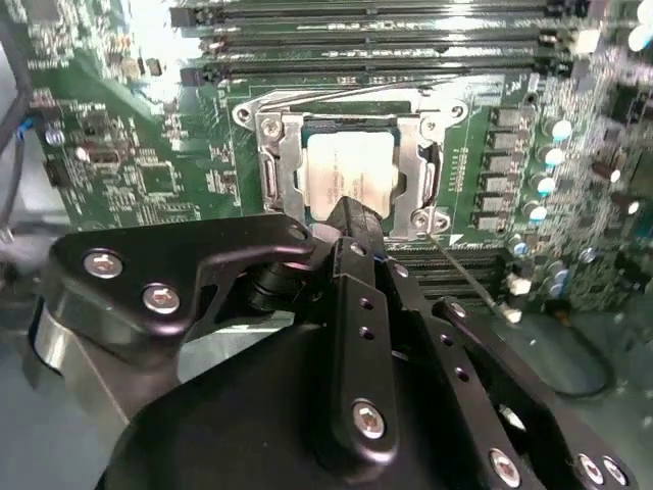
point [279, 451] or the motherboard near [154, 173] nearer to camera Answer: point [279, 451]
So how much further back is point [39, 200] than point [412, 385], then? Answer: 13.1 centimetres
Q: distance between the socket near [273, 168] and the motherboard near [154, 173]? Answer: 5.9 centimetres
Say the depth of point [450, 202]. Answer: 20.3 centimetres
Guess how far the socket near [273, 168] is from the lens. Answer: 18.9 centimetres
